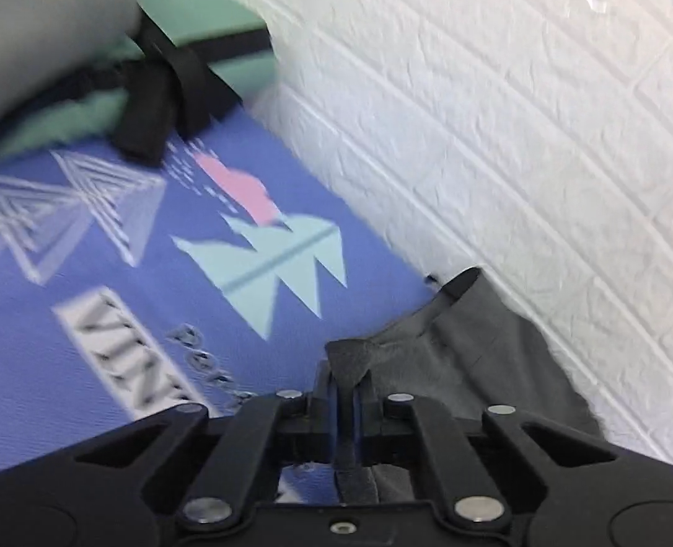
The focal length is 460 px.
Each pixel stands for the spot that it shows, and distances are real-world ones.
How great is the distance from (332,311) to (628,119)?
31.2cm

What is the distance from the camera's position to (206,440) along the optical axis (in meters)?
0.089

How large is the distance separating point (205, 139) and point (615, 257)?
39.3cm

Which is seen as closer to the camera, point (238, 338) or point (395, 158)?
point (238, 338)

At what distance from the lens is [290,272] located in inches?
12.68

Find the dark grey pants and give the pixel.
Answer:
(463, 356)

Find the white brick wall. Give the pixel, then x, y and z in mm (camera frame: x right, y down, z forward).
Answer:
(488, 89), at (142, -172, 390)

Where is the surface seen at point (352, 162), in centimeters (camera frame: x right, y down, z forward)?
(1.7, -11.7, 47.6)

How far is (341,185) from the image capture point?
48.9 cm

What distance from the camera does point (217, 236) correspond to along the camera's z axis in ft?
0.993

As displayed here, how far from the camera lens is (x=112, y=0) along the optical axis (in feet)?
0.771

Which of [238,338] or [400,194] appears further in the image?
[400,194]

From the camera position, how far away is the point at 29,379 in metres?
0.167

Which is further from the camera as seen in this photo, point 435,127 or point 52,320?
point 435,127

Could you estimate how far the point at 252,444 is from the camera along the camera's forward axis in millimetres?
82

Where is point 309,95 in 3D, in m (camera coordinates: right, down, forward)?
(-0.030, -0.193, 0.473)

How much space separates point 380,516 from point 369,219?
1.438ft

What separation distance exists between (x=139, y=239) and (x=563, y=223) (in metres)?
0.361

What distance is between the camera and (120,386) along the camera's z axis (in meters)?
0.193
